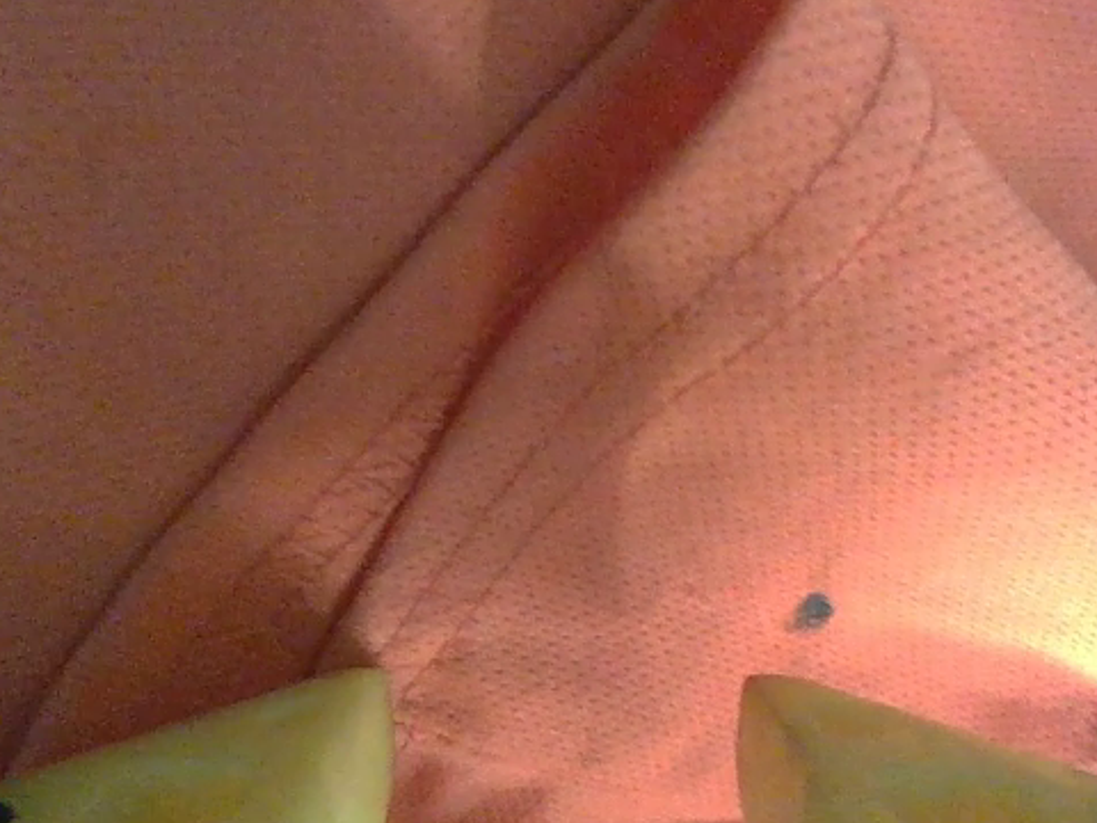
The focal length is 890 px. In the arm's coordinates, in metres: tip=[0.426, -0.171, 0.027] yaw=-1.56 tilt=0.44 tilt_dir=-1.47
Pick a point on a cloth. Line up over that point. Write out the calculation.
Cloth: pixel (131, 172)
Going straight down, the gripper lands at: (540, 685)
Error right in the image ≈ -0.031 m
Error up in the image ≈ 0.057 m
Image right, in the arm's axes = (cos(yaw), sin(yaw)) = (cos(-1.56), sin(-1.56)) = (0.011, -1.000)
Image up, in the arm's axes = (-sin(yaw), cos(yaw)) = (1.000, 0.011)
Move = error right * image right + error up * image up = -0.031 * (0.011, -1.000) + 0.057 * (1.000, 0.011) = (0.057, 0.032) m
Goal = tip + move = (0.426, -0.171) + (0.057, 0.032) = (0.483, -0.139) m
Distance to move = sqrt(0.057^2 + 0.032^2) = 0.065 m
Lined up to begin with (within 0.02 m)? 0.065 >= 0.02, so no
